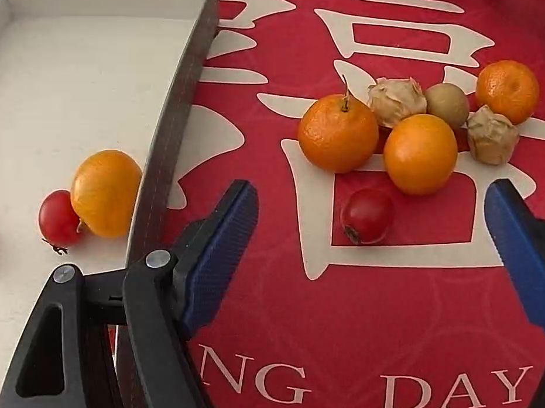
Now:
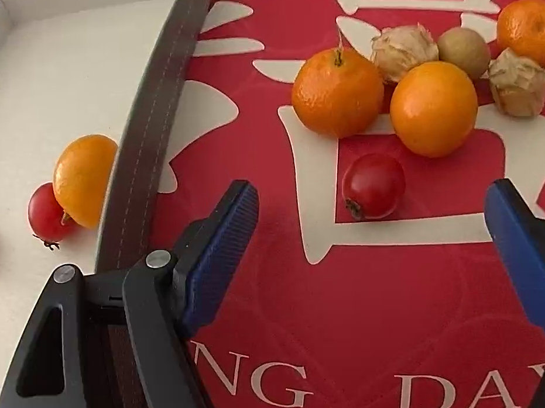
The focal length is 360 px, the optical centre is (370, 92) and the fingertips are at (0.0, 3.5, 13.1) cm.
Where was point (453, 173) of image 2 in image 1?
[433, 209]
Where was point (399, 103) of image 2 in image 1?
[393, 147]
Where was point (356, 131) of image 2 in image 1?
[352, 167]
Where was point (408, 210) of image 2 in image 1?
[395, 238]
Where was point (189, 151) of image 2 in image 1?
[197, 172]
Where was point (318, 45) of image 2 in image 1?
[317, 84]
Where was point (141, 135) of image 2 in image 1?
[161, 157]
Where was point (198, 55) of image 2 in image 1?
[204, 80]
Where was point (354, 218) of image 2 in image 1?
[350, 242]
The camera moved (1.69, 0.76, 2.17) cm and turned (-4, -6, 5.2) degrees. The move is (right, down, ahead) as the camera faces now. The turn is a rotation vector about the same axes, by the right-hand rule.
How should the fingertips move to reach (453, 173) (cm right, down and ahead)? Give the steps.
Same point in image 1: (433, 209)
Lens distortion: small
Corrected for the turn = (433, 209) rotated by (4, 6, -5.2) degrees = (480, 177)
Parallax in x = 480 - 453 = 27 px
Pixels from centre = 480 - 370 = 110 px
Depth = (focal length * move right - pixels from centre * move ahead) / parallax = (360 * 1.69 - 110 * 2.17) / 27 = (608.4 - 238.7) / 27 = 369.7 / 27 = 13.7 cm
Right of the camera ~ 3.3 cm
Down from the camera ~ 3.2 cm
From the fingertips = (right, down, depth) - fingertips = (3.3, 3.2, 13.7) - (0.0, 3.5, 13.1) = (3.3, -0.3, 0.6) cm
Between the fingers? maybe
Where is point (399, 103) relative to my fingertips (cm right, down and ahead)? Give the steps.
Same point in image 1: (393, 147)
Lens distortion: small
Corrected for the turn = (393, 147) rotated by (4, 6, -5.2) degrees = (435, 118)
Parallax in x = 435 - 399 = 36 px
Pixels from centre = 435 - 370 = 65 px
Depth = (focal length * move right - pixels from centre * move ahead) / parallax = (360 * 1.69 - 65 * 2.17) / 36 = (608.4 - 141.05) / 36 = 467.35 / 36 = 13.0 cm
Right of the camera = (x - centre x) * depth / focal length = (399 - 370) * 13.0 / 360 = 1.0 cm
Down from the camera = (y - centre y) * depth / focal length = (103 - 92) * 13.0 / 360 = 0.4 cm
From the fingertips = (right, down, depth) - fingertips = (1.0, 0.4, 13.0) - (0.0, 3.5, 13.1) = (1.0, -3.1, -0.1) cm
Between the fingers? no
